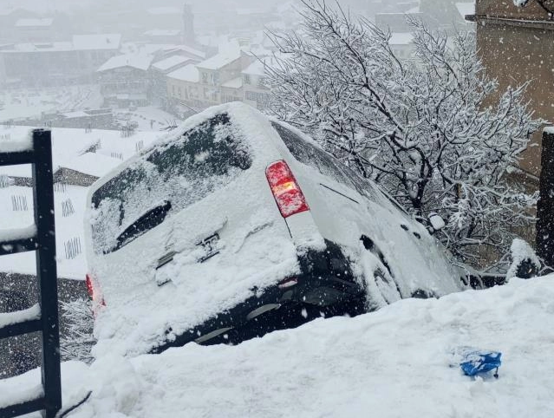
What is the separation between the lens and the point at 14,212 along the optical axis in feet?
57.5

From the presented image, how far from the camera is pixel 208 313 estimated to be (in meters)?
3.42

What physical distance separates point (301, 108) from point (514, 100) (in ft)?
13.3

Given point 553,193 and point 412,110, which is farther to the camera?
point 412,110

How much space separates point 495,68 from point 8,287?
14.2m

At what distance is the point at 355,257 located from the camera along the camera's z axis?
3.64 metres

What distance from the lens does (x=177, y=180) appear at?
4021 millimetres

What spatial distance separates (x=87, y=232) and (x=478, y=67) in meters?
9.81

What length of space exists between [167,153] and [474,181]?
7.24m

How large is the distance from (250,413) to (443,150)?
8.11 metres

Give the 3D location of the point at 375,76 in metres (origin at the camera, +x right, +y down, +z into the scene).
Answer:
(1.85, -2.47, 10.58)

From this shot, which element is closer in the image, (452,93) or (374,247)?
(374,247)

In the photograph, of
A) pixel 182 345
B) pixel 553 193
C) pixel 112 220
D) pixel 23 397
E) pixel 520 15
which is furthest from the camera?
pixel 520 15

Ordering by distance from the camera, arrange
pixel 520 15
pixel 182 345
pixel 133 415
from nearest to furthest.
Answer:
pixel 133 415
pixel 182 345
pixel 520 15

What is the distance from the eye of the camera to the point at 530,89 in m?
12.5

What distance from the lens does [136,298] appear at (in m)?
3.76

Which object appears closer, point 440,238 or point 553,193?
point 553,193

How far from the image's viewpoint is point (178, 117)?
66039 mm

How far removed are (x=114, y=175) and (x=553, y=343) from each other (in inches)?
132

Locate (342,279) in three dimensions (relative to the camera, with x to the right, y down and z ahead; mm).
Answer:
(396, 426, 3495)

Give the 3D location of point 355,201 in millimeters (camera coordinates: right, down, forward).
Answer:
(616, -59, 4456)

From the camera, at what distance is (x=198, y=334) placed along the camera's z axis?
11.3ft

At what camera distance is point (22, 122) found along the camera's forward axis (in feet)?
189
